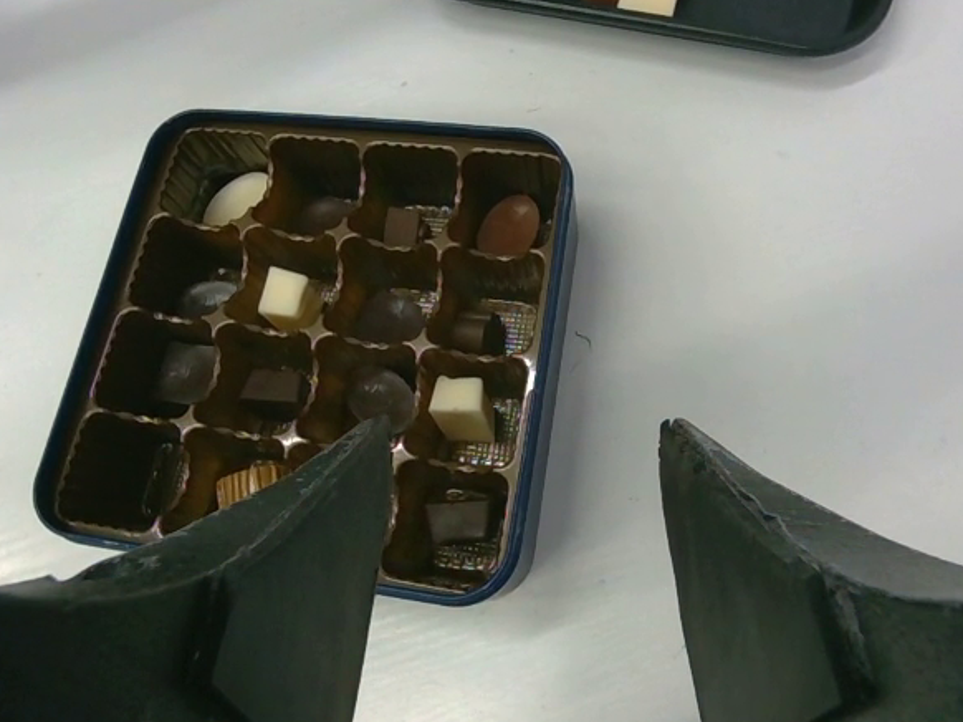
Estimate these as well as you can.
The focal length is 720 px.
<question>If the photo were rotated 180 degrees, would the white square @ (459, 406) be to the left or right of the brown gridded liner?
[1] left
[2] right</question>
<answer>1</answer>
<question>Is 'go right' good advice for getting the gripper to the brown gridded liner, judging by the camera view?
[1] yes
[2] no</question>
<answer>2</answer>
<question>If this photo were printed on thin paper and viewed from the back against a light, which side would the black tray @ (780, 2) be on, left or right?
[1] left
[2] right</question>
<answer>1</answer>
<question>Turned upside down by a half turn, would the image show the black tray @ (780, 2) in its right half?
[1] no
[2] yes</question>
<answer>1</answer>
